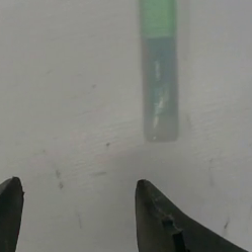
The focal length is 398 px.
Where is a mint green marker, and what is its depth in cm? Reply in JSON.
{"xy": [159, 84], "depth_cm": 27.7}
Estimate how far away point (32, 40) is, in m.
0.306
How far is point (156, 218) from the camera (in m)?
0.107
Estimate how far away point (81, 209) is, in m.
0.301
